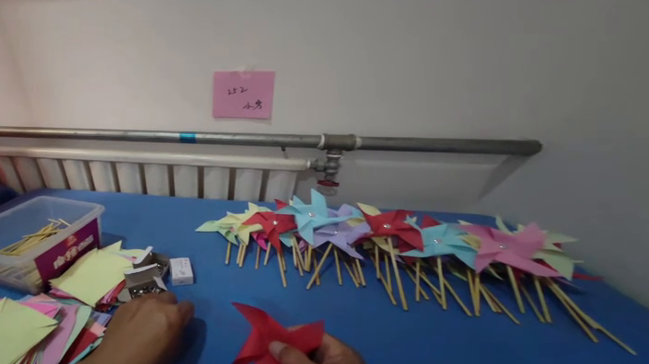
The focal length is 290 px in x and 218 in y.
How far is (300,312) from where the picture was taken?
44.7cm

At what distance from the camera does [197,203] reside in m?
0.759

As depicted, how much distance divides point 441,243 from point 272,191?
387 millimetres

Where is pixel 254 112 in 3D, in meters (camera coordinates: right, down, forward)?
(-0.161, -0.234, 0.729)

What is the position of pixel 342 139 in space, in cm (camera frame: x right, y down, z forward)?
(3.7, -13.0, 75.4)

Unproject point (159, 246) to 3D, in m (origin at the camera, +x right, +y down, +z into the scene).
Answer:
(-0.312, 0.180, 0.522)

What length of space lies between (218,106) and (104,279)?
1.906 ft

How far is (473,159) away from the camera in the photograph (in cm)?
91.5

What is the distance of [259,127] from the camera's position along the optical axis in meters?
0.749

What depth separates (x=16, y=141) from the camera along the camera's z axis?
1.869ft

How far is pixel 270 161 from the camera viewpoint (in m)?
0.753

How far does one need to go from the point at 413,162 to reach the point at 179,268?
0.672m

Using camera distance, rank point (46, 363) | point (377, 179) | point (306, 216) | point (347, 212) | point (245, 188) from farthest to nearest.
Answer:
point (377, 179) → point (245, 188) → point (347, 212) → point (306, 216) → point (46, 363)

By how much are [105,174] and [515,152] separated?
992mm

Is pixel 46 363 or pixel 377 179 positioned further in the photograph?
pixel 377 179

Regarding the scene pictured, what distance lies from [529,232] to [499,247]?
0.186 feet

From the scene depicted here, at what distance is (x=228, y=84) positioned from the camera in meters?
0.681

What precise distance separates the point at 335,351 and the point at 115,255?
1.191 ft

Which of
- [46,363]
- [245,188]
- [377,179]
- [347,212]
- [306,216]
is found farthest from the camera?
[377,179]

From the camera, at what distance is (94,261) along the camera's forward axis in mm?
391

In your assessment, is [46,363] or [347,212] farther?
[347,212]

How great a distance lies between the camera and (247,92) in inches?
27.73
